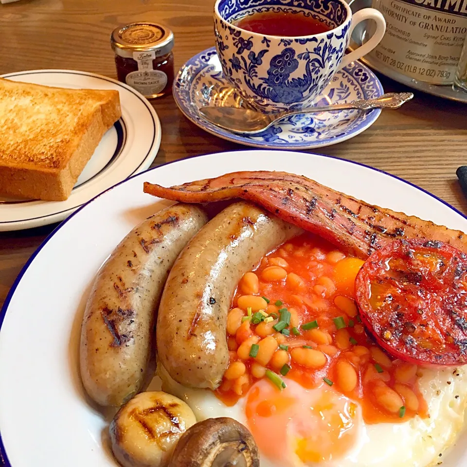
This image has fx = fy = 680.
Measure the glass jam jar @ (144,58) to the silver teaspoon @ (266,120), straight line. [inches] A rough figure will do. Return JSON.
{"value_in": 4}
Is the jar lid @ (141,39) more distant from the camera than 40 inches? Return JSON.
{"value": false}
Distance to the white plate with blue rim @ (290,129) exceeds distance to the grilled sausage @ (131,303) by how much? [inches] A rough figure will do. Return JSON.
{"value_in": 5}
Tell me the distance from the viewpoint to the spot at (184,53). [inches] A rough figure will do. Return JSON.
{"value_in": 21}
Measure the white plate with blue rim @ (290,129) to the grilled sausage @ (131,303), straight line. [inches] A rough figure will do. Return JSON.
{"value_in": 7}
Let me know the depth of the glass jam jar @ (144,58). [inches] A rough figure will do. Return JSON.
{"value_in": 18}
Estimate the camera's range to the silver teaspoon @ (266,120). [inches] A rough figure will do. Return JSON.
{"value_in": 17}
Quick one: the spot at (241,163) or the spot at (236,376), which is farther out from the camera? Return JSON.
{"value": "spot at (241,163)"}
